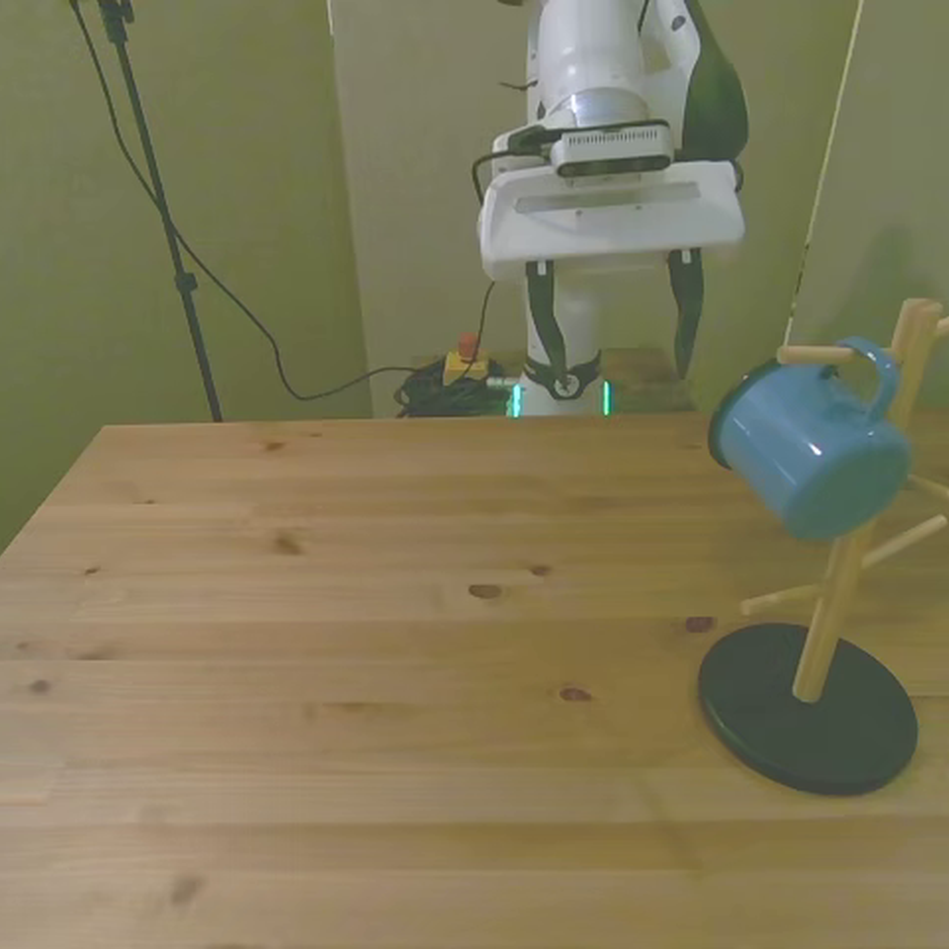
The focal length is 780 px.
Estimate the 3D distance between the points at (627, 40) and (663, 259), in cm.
17.3
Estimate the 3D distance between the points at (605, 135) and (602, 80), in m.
0.05
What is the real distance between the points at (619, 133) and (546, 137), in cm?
5.5
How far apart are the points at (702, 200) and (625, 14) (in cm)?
16.8
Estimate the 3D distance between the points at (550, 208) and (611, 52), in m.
0.13
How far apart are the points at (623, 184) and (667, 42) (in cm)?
23.6
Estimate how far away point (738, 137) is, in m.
0.68
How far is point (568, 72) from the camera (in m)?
0.61
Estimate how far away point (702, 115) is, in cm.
66.4
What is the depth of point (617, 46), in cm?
60.4
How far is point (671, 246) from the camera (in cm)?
59.7
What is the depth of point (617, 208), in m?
0.59
